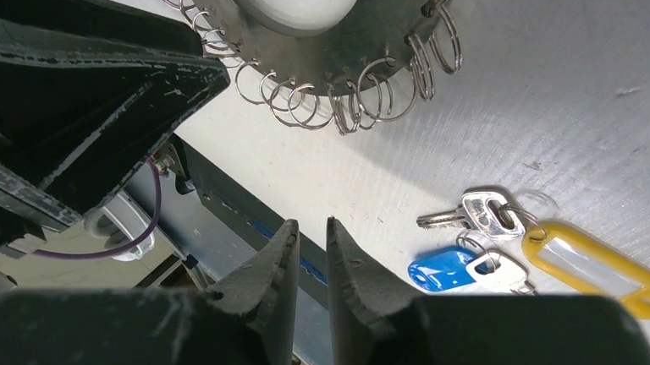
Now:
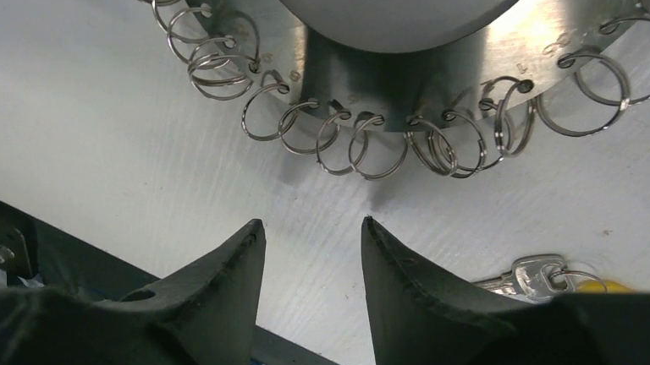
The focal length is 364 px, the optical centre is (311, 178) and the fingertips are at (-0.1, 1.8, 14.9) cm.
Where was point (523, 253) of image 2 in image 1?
[469, 184]
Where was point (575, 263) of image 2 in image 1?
[516, 197]
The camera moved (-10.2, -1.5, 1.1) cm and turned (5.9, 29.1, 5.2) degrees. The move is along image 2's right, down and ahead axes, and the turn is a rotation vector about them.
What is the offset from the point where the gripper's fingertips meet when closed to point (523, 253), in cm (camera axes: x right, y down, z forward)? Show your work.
Same point in image 1: (469, 184)
Lens distortion: small
Corrected for the turn = (469, 184) rotated by (-5.9, -29.1, -5.2) degrees = (277, 215)
Shift in x = 277 - 523 = -246 px
Pixels from centre = 277 - 311 = -34 px
Depth = (focal length * move right - pixels from centre * move ahead) / shift = (364 * (-10.2) - (-34) * 1.1) / (-246) = (-3712.8 - (-37.4)) / (-246) = -3675.4 / (-246) = 14.9 cm
Right of the camera = (x - centre x) * depth / focal length = (523 - 311) * 14.9 / 364 = 8.7 cm
Down from the camera = (y - centre y) * depth / focal length = (253 - 178) * 14.9 / 364 = 3.1 cm
From the fingertips = (right, down, depth) - fingertips = (8.7, 3.1, 14.9) - (-0.1, 1.8, 14.9) = (8.8, 1.3, 0.0) cm
Between the fingers? no
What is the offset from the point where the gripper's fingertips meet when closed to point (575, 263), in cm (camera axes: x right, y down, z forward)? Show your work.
Same point in image 1: (516, 197)
Lens distortion: small
Corrected for the turn = (516, 197) rotated by (-5.9, -29.1, -5.2) degrees = (316, 222)
Shift in x = 316 - 575 = -259 px
Pixels from centre = 316 - 311 = 5 px
Depth = (focal length * move right - pixels from centre * move ahead) / shift = (364 * (-10.2) - 5 * 1.1) / (-259) = (-3712.8 - 5.5) / (-259) = -3718.3 / (-259) = 14.4 cm
Right of the camera: about 10.7 cm
Down from the camera: about 3.5 cm
From the fingertips = (right, down, depth) - fingertips = (10.7, 3.5, 14.4) - (-0.1, 1.8, 14.9) = (10.8, 1.7, -0.5) cm
Between the fingers? no
